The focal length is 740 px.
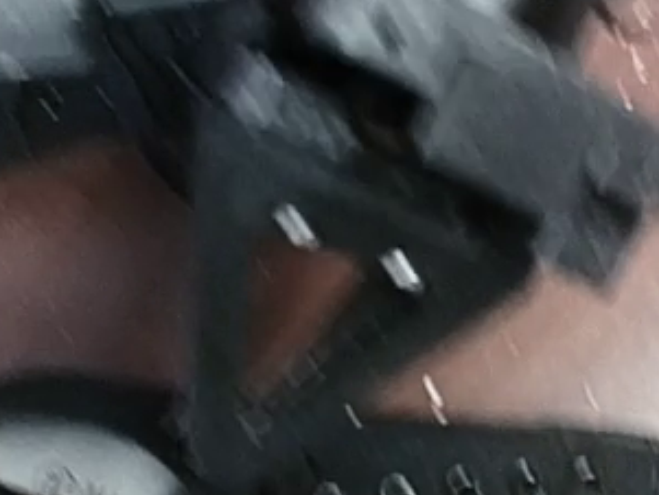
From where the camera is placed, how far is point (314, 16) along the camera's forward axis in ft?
0.289

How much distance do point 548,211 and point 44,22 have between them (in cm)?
7.8

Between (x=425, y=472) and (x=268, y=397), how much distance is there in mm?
50

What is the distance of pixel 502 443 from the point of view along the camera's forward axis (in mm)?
183

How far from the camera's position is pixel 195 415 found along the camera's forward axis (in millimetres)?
141

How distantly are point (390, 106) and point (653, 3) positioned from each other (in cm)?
21.9

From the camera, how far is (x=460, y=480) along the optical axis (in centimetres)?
17.5

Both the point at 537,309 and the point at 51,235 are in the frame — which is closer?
the point at 537,309

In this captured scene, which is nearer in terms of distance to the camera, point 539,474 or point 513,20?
point 513,20

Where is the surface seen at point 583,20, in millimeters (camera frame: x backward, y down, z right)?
(-121, -40, 45)

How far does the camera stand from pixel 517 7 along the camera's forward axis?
113 mm

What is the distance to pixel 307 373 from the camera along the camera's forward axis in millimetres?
152

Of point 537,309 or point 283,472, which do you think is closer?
point 283,472

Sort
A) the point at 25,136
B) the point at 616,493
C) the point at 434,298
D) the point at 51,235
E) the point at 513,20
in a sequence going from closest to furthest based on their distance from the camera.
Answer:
1. the point at 513,20
2. the point at 434,298
3. the point at 616,493
4. the point at 25,136
5. the point at 51,235

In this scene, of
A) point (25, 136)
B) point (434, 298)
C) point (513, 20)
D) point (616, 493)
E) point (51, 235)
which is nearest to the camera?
point (513, 20)

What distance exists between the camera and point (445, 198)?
123 mm

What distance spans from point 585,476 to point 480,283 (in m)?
0.077

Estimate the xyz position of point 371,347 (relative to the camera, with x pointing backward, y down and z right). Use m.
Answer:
(-0.143, 0.019, 0.008)

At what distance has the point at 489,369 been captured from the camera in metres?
0.230

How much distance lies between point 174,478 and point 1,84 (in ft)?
0.437

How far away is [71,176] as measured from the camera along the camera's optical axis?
263 millimetres

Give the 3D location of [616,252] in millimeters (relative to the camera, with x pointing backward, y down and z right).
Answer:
(-110, 1, 45)
